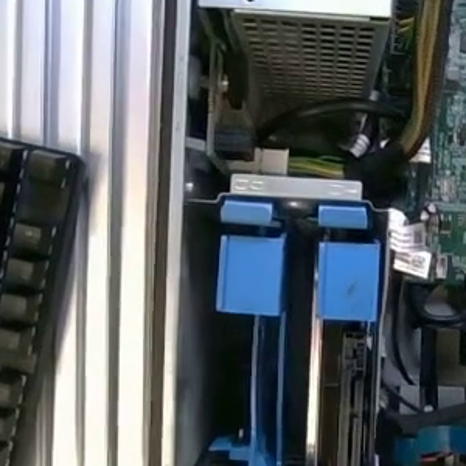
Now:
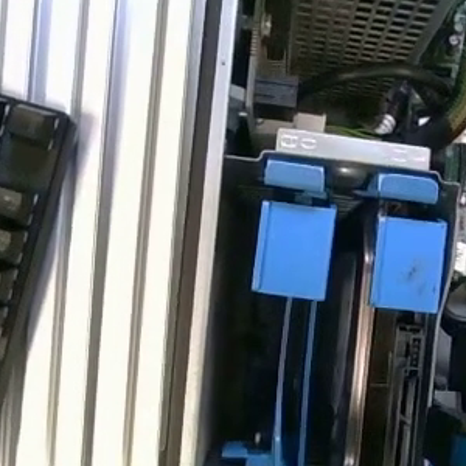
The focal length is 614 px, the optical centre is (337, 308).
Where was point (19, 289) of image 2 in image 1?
[44, 311]
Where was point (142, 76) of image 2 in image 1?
[141, 115]
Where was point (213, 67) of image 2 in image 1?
[170, 131]
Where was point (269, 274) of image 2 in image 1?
[230, 296]
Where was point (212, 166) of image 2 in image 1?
[173, 211]
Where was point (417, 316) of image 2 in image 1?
[362, 324]
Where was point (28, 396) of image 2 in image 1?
[59, 404]
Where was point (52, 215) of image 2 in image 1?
[69, 243]
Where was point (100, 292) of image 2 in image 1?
[115, 309]
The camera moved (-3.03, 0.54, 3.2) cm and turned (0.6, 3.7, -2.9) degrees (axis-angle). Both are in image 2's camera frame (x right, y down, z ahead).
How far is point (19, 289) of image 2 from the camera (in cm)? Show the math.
Same point in image 1: (44, 311)
Lens distortion: small
Corrected for the turn = (44, 311) rotated by (-0.6, -3.7, 2.9) degrees = (-6, 301)
Disparity in x = -6 - 19 = -25 px
Pixels from centre = -6 - 337 = -343 px
Depth = (focal length * move right - pixels from centre * move ahead) / disparity = (614 * (-3.03) - (-343) * 3.2) / (-25) = (-1860.42 - (-1097.6)) / (-25) = -762.82 / (-25) = 30.5 cm
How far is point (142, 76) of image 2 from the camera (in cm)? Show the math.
Same point in image 1: (141, 115)
Lens distortion: small
Corrected for the turn = (141, 115) rotated by (-0.6, -3.7, 2.9) degrees = (107, 107)
Disparity in x = 107 - 142 = -35 px
Pixels from centre = 107 - 337 = -230 px
Depth = (focal length * move right - pixels from centre * move ahead) / disparity = (614 * (-3.03) - (-230) * 3.2) / (-35) = (-1860.42 - (-736)) / (-35) = -1124.42 / (-35) = 32.1 cm
